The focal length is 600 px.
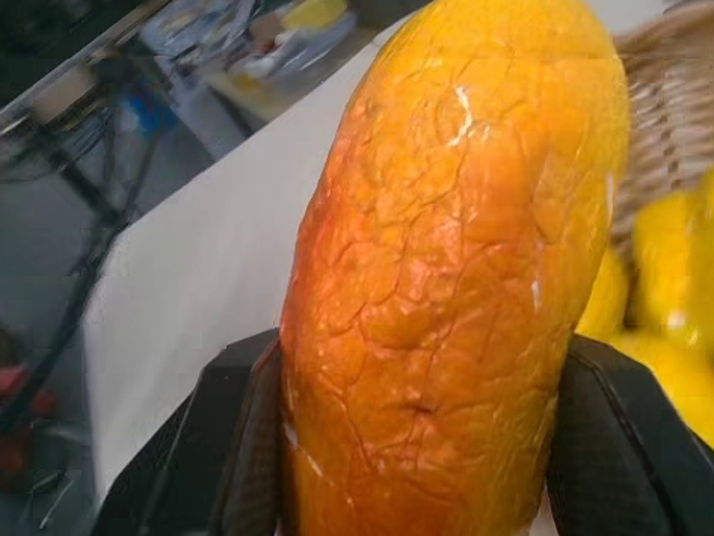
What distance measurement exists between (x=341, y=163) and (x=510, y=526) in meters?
0.052

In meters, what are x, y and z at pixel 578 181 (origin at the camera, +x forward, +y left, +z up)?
(0.073, -0.027, 0.010)

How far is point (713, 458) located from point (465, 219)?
0.036 metres

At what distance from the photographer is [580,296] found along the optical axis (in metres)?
0.075

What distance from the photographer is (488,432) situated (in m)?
0.069

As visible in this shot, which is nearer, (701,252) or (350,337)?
(350,337)

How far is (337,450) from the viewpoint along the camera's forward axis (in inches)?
2.77

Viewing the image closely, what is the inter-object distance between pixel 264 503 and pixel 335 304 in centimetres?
2.5

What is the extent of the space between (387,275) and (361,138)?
0.019 metres

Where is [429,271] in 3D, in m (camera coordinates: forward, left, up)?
(0.068, -0.008, 0.000)

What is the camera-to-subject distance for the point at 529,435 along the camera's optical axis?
73 mm

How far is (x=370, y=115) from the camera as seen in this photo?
0.250 feet

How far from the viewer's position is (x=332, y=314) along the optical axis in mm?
71

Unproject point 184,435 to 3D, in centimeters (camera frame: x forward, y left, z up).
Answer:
(6.4, 1.9, -1.8)

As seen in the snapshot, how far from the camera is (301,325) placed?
0.074 meters

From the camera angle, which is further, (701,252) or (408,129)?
(701,252)

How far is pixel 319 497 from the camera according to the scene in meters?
0.072

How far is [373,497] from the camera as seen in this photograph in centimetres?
6.9

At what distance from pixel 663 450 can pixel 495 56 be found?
49mm

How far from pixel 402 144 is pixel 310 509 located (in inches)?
1.84
